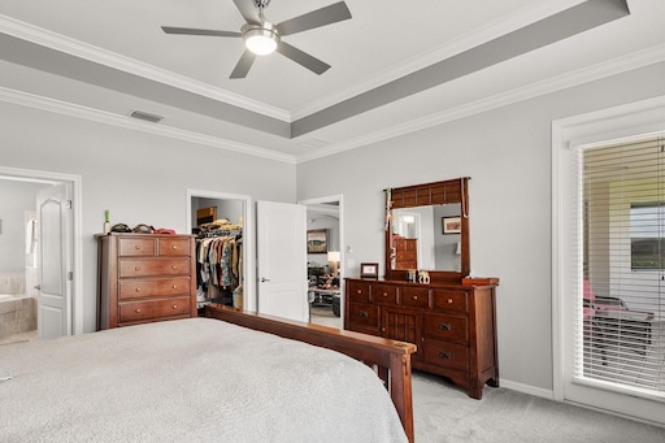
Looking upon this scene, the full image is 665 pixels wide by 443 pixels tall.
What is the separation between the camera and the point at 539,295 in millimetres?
3423

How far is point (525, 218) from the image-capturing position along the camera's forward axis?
11.6 ft

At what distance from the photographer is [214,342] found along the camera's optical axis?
208 centimetres

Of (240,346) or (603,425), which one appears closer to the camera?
(240,346)

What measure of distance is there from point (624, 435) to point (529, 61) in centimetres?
272

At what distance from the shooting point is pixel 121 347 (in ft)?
6.56

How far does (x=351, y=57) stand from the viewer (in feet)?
11.1

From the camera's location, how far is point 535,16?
9.21ft

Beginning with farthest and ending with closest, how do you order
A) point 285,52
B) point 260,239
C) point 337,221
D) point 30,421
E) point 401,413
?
point 337,221 > point 260,239 > point 285,52 > point 401,413 > point 30,421

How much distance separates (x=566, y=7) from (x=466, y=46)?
67 centimetres

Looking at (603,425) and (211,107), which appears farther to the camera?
(211,107)

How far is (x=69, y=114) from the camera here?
11.8ft

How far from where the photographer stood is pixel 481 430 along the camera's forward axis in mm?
2720

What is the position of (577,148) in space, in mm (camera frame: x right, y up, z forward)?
(1979, 584, 3304)

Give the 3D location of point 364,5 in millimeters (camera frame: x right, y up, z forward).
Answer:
(207, 1456, 2701)

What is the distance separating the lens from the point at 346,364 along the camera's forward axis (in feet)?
5.47

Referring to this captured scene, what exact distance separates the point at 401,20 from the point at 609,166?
1961 millimetres

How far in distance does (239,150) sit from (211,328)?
3054 mm

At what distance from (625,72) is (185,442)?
3.77 meters

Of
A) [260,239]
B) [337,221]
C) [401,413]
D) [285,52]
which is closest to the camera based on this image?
[401,413]

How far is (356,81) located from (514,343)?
112 inches

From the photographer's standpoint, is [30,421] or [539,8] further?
[539,8]

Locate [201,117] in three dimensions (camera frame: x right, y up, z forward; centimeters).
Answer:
(-135, 107, 395)
